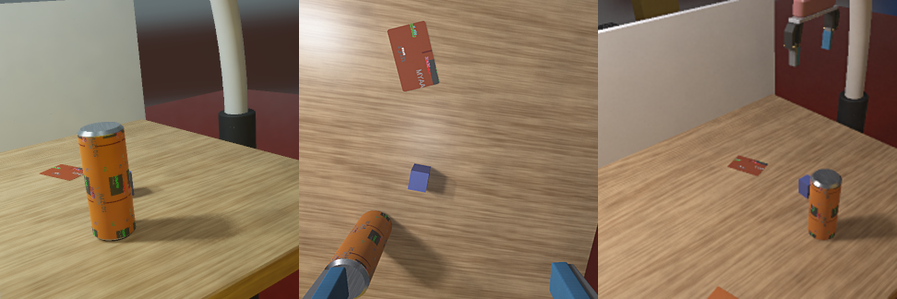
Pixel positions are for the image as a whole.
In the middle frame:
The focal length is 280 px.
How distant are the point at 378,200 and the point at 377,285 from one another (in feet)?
0.494

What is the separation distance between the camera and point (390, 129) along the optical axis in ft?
1.339

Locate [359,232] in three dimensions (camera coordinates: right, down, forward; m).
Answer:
(-0.117, 0.109, 0.363)

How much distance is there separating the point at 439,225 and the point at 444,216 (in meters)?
0.018

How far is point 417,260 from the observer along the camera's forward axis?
0.453m

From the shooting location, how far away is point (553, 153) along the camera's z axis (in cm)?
41.5

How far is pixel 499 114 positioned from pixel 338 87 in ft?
0.773

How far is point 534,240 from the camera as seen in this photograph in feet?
1.460

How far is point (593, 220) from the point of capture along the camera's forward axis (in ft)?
1.435

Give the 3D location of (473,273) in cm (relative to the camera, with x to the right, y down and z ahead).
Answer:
(4.2, 20.4, 45.8)

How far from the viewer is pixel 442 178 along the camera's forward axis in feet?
1.390

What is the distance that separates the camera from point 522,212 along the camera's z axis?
1.428ft

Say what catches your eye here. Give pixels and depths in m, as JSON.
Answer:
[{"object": "card", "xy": [413, 56], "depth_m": 0.385}, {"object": "can", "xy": [362, 251], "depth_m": 0.328}, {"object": "block", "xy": [419, 178], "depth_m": 0.385}]

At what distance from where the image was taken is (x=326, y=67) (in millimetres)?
390
